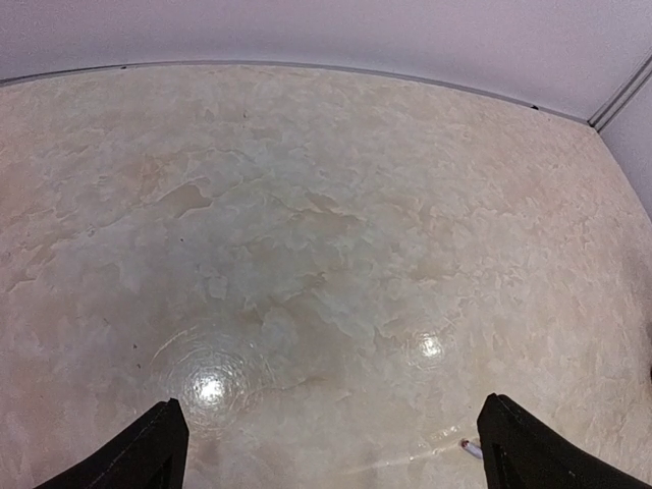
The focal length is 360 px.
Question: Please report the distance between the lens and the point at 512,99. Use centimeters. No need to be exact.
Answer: 55

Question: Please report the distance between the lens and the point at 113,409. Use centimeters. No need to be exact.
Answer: 18

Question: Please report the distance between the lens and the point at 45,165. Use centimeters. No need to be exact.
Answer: 25

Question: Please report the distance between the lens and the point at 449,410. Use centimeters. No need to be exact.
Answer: 24

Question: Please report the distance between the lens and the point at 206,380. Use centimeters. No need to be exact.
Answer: 21

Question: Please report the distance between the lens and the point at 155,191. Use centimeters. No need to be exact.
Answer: 26

